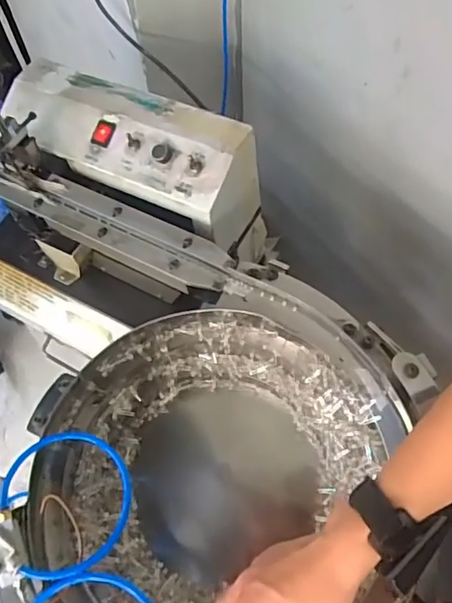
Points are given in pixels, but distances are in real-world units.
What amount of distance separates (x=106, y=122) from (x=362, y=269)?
62.7cm

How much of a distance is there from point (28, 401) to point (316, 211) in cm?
67.1

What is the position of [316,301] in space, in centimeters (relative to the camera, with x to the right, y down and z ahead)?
(9.7, 0.0, 59.0)

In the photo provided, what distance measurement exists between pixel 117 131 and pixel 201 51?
1.169 feet

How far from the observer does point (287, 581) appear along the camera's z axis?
0.42 metres

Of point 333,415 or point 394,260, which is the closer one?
point 333,415

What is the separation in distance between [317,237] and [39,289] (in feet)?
2.06

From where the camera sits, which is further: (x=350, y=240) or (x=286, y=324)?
(x=350, y=240)

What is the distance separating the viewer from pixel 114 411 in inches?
23.04

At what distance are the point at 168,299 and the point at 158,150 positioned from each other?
191 mm

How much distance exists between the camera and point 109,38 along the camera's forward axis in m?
0.92

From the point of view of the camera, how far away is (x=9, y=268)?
0.77 metres

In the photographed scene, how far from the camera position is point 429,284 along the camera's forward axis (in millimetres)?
937

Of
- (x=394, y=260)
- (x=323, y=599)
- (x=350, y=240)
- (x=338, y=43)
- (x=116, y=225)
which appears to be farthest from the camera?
(x=350, y=240)

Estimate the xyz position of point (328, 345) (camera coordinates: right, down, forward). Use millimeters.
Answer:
(107, 46, 575)

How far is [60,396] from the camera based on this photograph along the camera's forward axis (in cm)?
56.2

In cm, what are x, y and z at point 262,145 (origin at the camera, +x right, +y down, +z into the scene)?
(7.6, -32.4, 112.1)

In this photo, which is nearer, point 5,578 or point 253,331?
point 5,578

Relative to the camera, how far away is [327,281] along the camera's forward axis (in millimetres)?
1195

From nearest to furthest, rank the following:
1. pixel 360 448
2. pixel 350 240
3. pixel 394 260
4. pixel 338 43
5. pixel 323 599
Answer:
pixel 323 599 < pixel 360 448 < pixel 338 43 < pixel 394 260 < pixel 350 240

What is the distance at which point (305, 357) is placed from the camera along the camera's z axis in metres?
0.59

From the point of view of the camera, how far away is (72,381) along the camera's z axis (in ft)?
1.87

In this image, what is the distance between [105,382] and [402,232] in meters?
0.57
